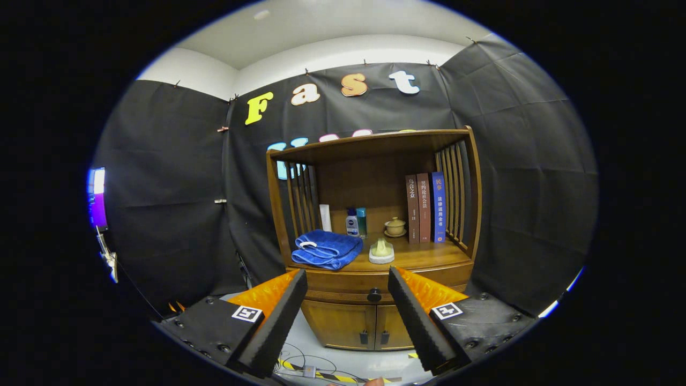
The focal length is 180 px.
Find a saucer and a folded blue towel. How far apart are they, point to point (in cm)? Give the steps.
Saucer: at (395, 227), depth ≈ 64.2 cm
Folded blue towel: at (328, 248), depth ≈ 49.1 cm
Difference in the image plane ≈ 24.1 cm
Depth difference = 64.2 - 49.1 = 15.1 cm
Straight-line distance = √(difference in the image plane² + depth difference²) = √(24.1² + 15.1²) = 28.4 cm
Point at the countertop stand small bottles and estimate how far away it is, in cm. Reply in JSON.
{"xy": [353, 223], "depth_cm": 72.6}
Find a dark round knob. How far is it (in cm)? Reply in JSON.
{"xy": [373, 295], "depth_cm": 39.8}
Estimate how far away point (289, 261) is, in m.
0.49
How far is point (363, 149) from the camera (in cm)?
52.8
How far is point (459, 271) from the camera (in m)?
0.36
